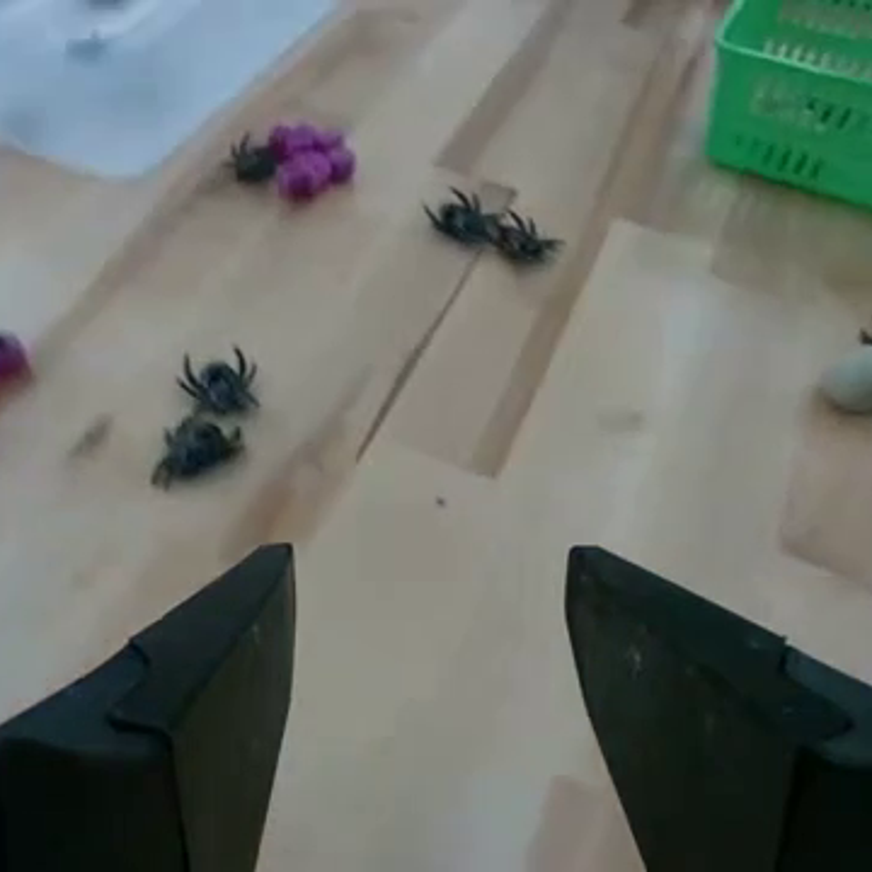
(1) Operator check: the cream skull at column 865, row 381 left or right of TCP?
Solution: right
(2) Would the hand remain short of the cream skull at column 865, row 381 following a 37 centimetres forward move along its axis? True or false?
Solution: false
